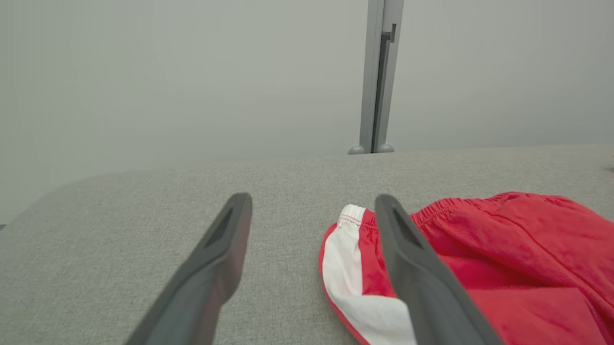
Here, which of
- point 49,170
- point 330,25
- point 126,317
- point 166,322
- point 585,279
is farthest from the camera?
point 49,170

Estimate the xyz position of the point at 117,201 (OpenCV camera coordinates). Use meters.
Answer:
(-0.227, 0.035, 0.393)

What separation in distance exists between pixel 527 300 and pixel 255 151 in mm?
660

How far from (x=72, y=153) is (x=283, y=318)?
76.5 centimetres

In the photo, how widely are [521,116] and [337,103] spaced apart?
0.448 m

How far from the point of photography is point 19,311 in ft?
0.837

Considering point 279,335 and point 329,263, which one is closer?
point 279,335

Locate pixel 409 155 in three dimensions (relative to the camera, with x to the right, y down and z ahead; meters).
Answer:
(0.148, -0.024, 0.457)

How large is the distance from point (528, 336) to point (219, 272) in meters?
0.171

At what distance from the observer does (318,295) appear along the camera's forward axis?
246mm

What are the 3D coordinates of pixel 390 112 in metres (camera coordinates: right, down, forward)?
(0.193, -0.140, 0.738)

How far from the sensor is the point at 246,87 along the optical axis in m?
0.697

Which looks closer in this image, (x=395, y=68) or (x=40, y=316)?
(x=40, y=316)

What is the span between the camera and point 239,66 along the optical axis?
67.5 centimetres

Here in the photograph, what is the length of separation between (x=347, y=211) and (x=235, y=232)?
215 millimetres

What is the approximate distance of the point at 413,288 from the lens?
0.072 m

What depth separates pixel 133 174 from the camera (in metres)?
0.468

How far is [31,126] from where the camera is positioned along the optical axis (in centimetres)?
72.7

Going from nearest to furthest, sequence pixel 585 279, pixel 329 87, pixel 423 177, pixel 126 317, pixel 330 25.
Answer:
pixel 585 279 < pixel 126 317 < pixel 423 177 < pixel 330 25 < pixel 329 87

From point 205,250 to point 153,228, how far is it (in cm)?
28.8

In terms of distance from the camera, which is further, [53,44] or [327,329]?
[53,44]

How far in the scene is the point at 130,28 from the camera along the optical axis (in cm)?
63.1

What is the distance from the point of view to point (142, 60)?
664 mm
